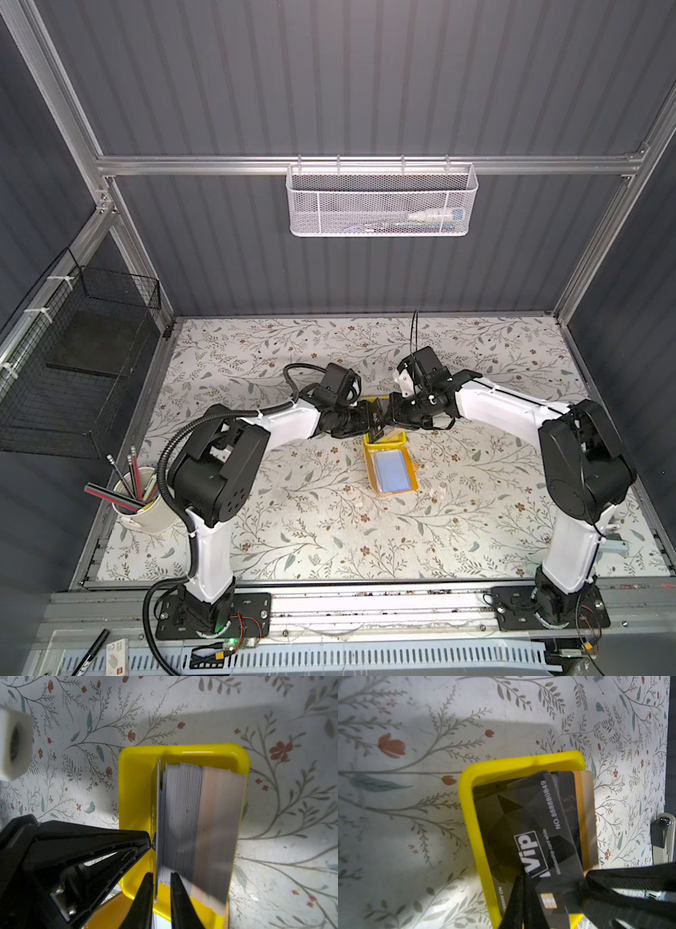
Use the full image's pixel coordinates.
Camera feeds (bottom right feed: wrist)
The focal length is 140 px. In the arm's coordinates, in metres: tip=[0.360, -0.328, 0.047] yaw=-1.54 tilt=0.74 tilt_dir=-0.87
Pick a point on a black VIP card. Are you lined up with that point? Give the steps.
Black VIP card: pixel (538, 829)
Going straight down, the gripper lands at: (499, 866)
Offset right in the image ≈ 0.003 m
Offset up in the image ≈ 0.037 m
Image right, in the arm's axes = (cos(yaw), sin(yaw)) = (cos(-1.54), sin(-1.54)) = (0.031, -1.000)
Image up, in the arm's axes = (-sin(yaw), cos(yaw)) = (1.000, 0.031)
Move = offset right · image right + offset up · image up = 0.003 · (0.031, -1.000) + 0.037 · (1.000, 0.031) = (0.037, -0.002) m
New position = tip + move = (0.360, -0.328) + (0.037, -0.002) = (0.397, -0.330) m
Distance to move = √(0.037² + (-0.002)²) = 0.037 m
Lined up (within 0.02 m)? 0.037 ≥ 0.02, so no
